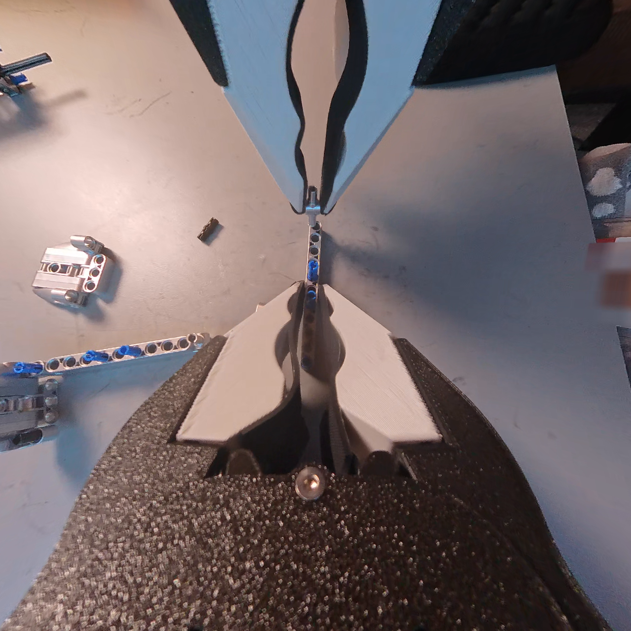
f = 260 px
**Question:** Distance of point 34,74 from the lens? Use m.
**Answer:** about 0.196 m

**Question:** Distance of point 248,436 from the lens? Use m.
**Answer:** about 0.065 m

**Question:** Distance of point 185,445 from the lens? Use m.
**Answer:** about 0.063 m

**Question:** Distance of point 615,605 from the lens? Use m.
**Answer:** about 0.119 m

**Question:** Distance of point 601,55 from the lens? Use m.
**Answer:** about 0.238 m

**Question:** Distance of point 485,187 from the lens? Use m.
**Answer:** about 0.170 m

